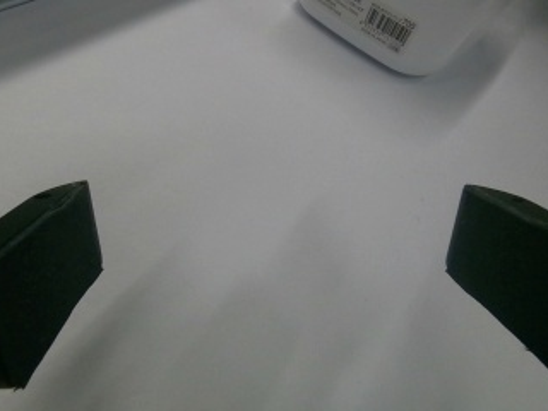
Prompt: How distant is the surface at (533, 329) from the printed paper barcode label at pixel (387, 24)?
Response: 17.4 cm

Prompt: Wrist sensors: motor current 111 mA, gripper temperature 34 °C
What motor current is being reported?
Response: The reported motor current is 111 mA.

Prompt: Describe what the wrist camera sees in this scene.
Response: The view looks down on a plain, pale surface with soft shadows across it. Two dark gripper fingers reach in from the left and right edges, with nothing held between them. At the top right, part of a white object with a barcode is visible, and a bit of something else shows in the top left corner.

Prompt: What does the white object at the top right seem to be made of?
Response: Smooth plastic, by the look of it

